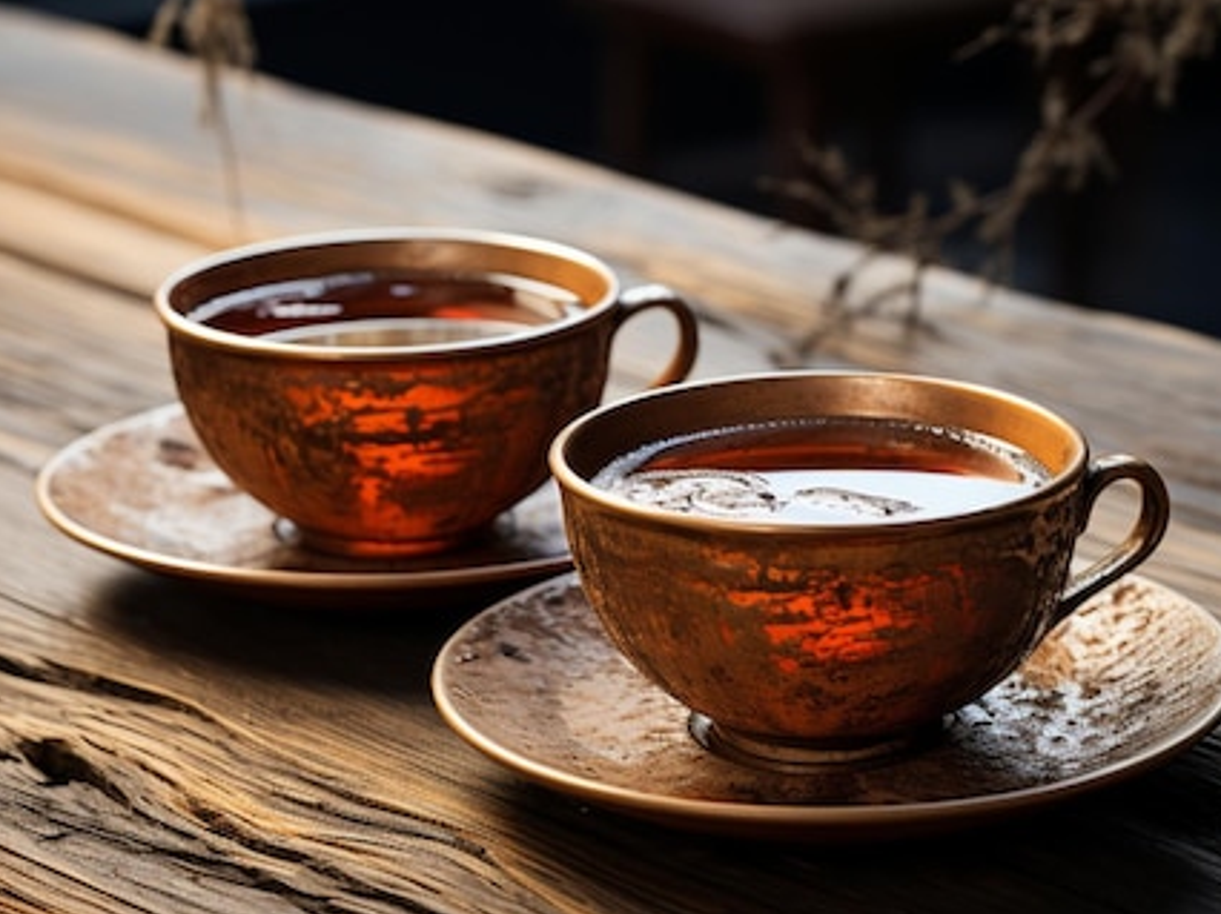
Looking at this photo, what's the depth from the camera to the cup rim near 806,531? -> 657 mm
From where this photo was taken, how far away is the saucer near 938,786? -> 681 mm
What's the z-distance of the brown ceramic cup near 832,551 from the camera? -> 658 mm
